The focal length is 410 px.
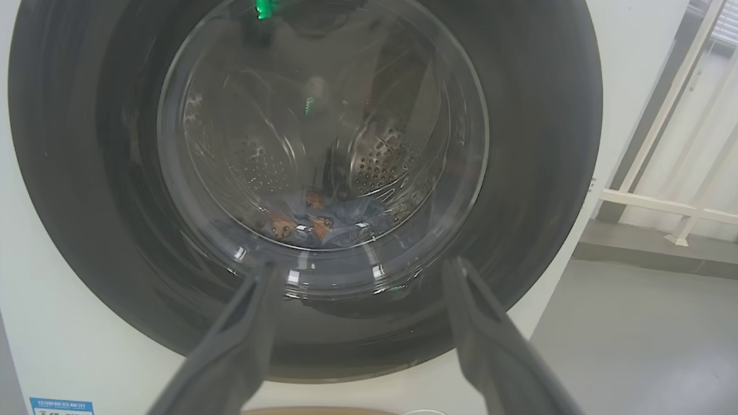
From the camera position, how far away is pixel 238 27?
0.315m

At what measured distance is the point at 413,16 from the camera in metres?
0.324

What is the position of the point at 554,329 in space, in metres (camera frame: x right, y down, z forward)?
(0.460, 0.303, 0.983)

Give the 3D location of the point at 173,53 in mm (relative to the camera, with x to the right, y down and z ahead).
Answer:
(-151, -120, 308)

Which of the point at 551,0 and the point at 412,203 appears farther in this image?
the point at 412,203

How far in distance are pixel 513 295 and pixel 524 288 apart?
13 millimetres

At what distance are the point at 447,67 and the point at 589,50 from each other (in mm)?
115

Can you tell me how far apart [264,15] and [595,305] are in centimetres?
116.3

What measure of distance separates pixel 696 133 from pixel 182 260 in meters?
1.662

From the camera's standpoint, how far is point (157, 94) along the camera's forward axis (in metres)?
0.323

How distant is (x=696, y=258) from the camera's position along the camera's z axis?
1.358 m

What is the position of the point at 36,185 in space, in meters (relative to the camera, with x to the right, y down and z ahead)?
(-0.257, -0.017, 0.304)

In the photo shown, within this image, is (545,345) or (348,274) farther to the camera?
(545,345)

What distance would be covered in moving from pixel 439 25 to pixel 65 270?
0.401 metres

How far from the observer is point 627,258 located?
1367 millimetres

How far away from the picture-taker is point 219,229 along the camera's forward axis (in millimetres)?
408

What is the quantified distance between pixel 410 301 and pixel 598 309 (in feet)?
3.021

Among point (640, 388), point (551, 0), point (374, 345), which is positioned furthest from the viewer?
point (640, 388)

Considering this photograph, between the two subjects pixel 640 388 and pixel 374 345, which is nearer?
pixel 374 345

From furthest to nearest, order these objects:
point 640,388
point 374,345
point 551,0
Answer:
1. point 640,388
2. point 374,345
3. point 551,0

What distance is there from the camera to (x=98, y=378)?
1.418 ft

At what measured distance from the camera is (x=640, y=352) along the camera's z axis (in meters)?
0.958

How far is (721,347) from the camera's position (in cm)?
102.6
